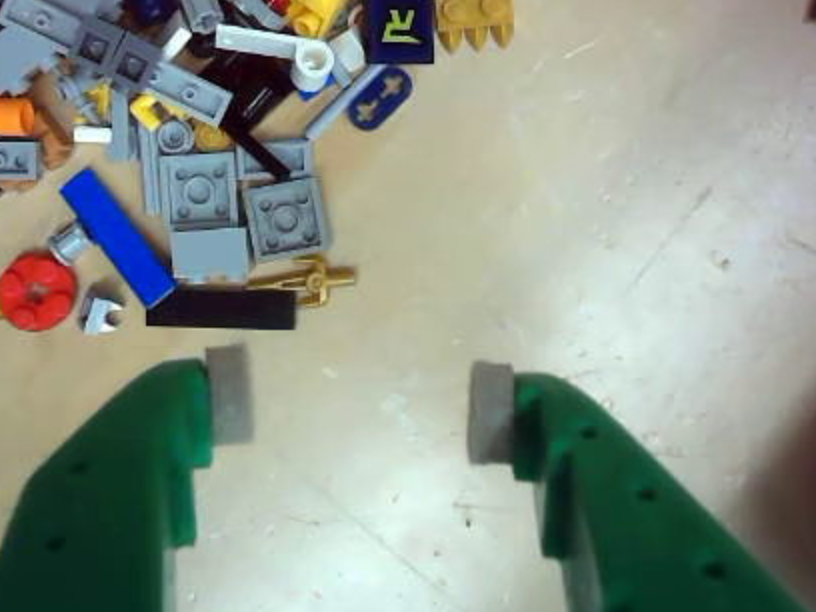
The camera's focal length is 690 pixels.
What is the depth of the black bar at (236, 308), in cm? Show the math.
True size: about 2.9 cm
Edge pixels: (155, 306), (295, 310)
Size in the image = sqrt((295 - 155)^2 + (310 - 306)^2) = 140 px
Distance = focal length * true size / size in the image = 690 * 2.9 / 140 = 14.3 cm
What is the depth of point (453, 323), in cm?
14.9
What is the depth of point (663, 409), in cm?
15.1
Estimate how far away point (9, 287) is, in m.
0.141
